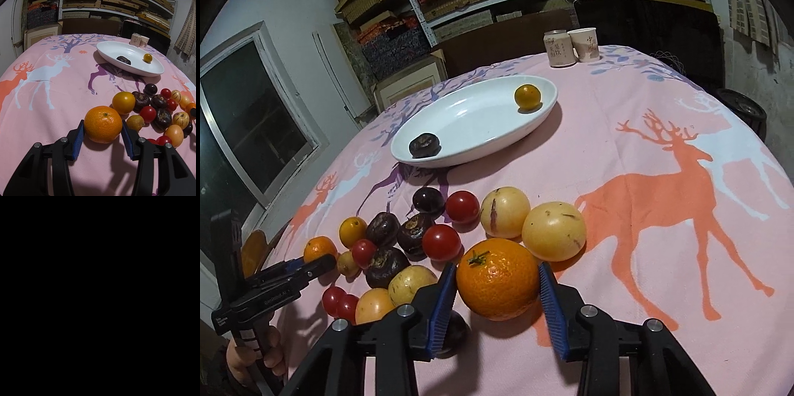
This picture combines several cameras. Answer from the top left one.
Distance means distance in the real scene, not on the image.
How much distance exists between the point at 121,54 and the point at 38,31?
4.558ft

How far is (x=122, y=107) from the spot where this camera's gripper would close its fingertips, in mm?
38

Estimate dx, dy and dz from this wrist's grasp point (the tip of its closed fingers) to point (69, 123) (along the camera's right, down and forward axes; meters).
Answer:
(-0.048, 0.000, 0.000)

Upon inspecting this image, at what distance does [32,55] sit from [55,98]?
270 millimetres

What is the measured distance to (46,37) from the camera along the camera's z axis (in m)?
0.486

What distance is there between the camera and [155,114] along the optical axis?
13.4 centimetres

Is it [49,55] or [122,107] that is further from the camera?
[49,55]

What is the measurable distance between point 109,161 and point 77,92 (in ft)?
0.434

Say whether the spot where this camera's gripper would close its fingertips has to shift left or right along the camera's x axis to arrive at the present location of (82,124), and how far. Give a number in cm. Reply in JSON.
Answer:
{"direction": "left", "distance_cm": 2.4}

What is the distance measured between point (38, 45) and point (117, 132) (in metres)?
0.538

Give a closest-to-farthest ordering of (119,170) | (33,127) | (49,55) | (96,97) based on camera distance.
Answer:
(119,170) → (33,127) → (96,97) → (49,55)

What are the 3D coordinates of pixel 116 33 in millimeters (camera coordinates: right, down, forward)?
(262, -990, 1137)

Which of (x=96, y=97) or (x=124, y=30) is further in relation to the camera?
(x=124, y=30)

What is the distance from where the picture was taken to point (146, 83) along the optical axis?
227 mm

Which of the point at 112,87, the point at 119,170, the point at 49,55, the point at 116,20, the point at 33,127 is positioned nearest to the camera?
the point at 119,170

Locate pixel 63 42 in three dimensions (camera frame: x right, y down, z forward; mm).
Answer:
(-183, -290, 396)

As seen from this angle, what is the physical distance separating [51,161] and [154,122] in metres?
0.178

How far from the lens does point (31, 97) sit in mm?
152

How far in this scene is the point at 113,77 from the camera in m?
0.225

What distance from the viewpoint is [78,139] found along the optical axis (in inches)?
3.38

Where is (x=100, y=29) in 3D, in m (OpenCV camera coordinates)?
(0.027, -1.000, 1.088)

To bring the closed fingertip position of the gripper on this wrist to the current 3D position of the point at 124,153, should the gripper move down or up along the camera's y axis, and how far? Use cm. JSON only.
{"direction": "down", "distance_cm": 4.1}

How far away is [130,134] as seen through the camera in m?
0.085

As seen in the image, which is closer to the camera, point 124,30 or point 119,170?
point 119,170

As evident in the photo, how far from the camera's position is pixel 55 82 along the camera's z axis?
0.185m

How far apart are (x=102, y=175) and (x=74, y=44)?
467 millimetres

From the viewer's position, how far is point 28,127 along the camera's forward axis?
11.3cm
